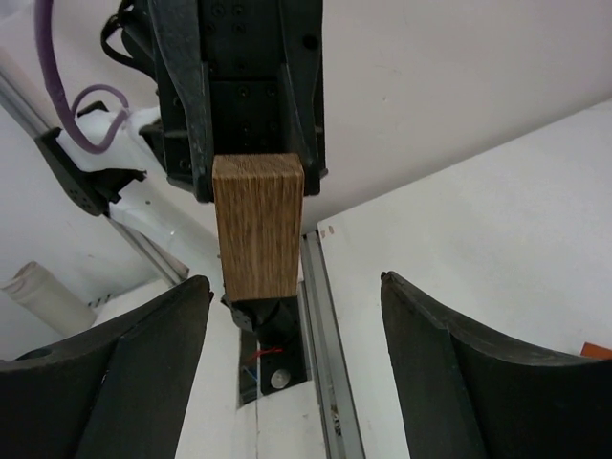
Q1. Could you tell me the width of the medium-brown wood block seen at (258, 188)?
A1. It measures about 2.9 cm.

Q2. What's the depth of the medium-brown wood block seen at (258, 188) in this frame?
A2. That's 12.7 cm.

